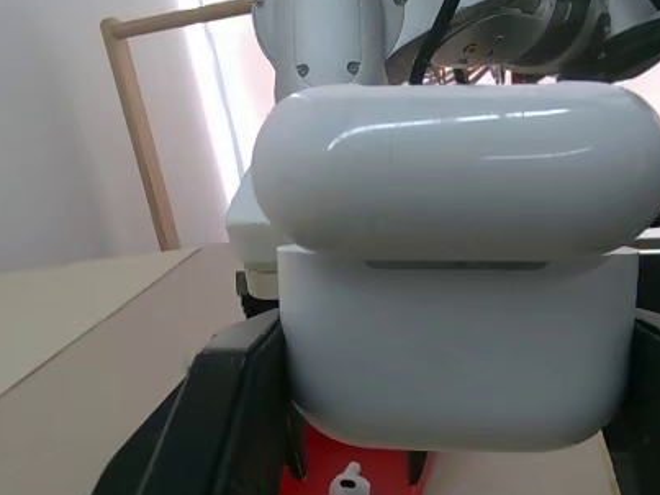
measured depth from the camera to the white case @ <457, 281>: 0.08 m
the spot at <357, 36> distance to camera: 0.27 m
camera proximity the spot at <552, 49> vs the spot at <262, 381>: The spot at <262, 381>
